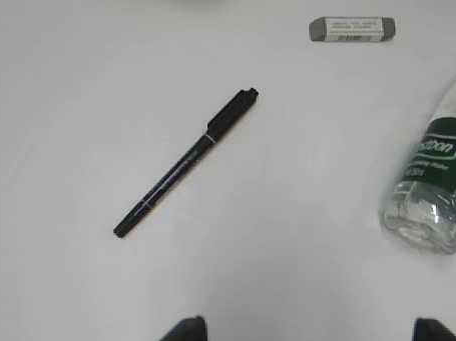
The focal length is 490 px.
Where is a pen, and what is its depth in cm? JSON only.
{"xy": [186, 161], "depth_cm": 33.8}
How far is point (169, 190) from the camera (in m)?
0.338
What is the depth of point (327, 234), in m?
0.354
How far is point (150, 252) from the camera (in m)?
0.332
